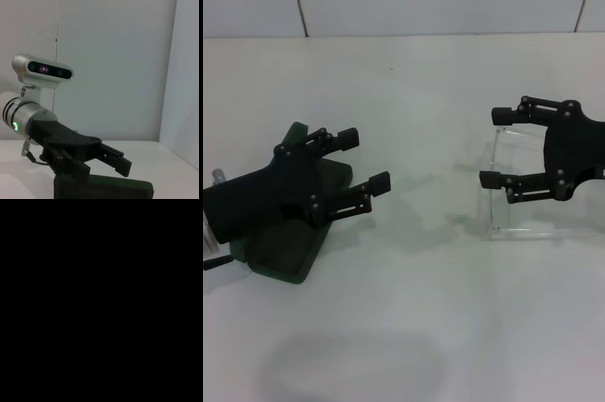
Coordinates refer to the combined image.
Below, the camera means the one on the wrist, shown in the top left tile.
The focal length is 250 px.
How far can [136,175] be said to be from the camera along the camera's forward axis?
589 millimetres

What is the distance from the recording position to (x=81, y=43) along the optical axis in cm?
71.6

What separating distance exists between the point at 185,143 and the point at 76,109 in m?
0.327

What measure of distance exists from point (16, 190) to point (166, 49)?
1.896ft

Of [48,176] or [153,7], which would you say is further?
[153,7]

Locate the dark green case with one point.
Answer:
[118,188]

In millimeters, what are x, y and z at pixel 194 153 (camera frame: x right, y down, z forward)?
(248, 140, 660)

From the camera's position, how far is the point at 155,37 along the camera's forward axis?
2.519ft

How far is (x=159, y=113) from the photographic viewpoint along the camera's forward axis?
834 millimetres

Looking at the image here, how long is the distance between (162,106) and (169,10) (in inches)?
11.67

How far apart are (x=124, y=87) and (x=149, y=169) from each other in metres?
0.266

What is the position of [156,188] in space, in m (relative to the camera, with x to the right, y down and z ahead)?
(0.122, 0.190, 0.538)

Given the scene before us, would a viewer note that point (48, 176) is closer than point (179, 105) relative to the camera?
Yes

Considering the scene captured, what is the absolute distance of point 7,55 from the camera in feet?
2.222

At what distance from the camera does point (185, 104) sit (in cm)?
70.4

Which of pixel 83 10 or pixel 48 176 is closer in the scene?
pixel 48 176

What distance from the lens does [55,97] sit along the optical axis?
2.413 feet

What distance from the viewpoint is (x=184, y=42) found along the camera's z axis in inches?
28.27
